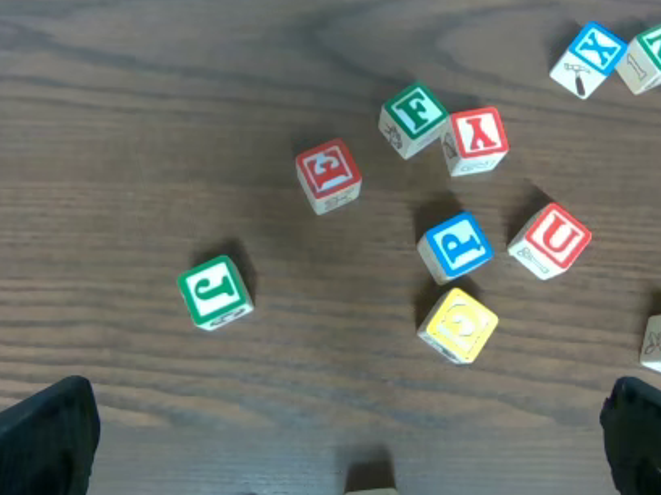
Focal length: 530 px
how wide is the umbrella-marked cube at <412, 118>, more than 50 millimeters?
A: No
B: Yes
A
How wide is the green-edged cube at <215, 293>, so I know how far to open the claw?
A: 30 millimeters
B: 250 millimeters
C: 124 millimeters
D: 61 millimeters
A
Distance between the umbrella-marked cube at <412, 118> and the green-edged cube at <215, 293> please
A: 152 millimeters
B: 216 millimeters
A
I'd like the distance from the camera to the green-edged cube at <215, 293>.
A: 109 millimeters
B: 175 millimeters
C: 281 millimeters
C
